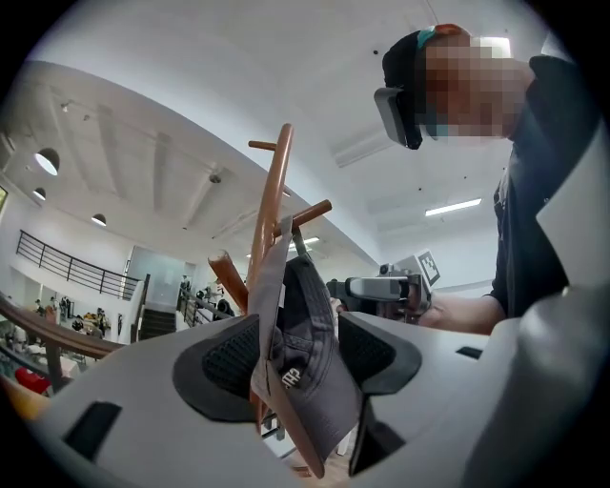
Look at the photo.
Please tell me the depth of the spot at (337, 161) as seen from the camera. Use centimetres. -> 217.1 cm
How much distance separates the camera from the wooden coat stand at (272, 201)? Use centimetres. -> 20.5 cm
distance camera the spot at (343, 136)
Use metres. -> 1.881 m
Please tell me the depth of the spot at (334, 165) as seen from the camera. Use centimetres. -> 211.9 cm
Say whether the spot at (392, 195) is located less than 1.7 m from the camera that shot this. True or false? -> False
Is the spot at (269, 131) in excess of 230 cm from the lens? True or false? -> False
